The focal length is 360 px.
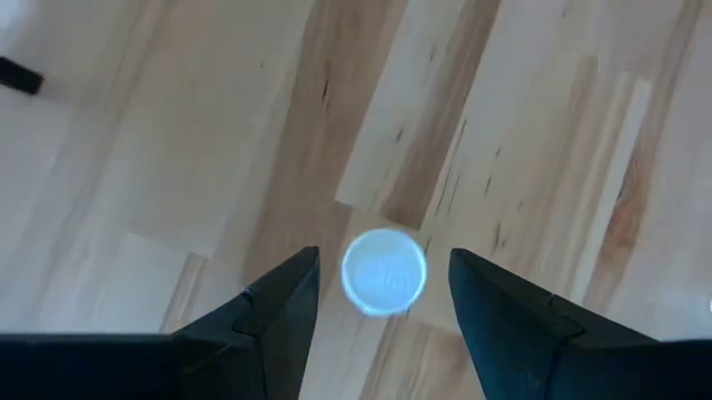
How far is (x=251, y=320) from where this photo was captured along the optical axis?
0.062 meters

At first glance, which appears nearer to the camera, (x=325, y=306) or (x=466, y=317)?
(x=466, y=317)

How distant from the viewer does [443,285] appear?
176 millimetres

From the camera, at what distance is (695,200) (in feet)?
0.600

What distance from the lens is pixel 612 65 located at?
18.3 cm

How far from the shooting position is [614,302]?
0.589 feet

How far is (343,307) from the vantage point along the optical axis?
0.174 meters

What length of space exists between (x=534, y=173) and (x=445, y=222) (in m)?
0.052

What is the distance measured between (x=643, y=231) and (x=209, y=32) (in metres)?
0.239

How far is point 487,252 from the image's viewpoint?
178 millimetres

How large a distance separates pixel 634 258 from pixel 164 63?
0.254 m

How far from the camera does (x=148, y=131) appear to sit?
0.566 feet

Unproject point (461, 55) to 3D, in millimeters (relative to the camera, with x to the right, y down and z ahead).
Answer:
(51, -75, 180)

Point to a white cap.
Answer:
(384,272)

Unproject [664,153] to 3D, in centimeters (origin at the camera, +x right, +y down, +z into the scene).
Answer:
(15.7, -2.5, 18.3)

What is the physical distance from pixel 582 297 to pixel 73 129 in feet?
0.861
